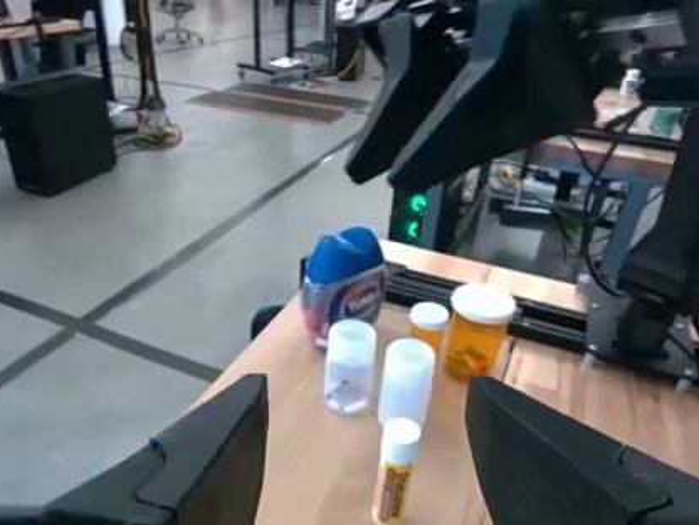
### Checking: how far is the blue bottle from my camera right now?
41.0 cm

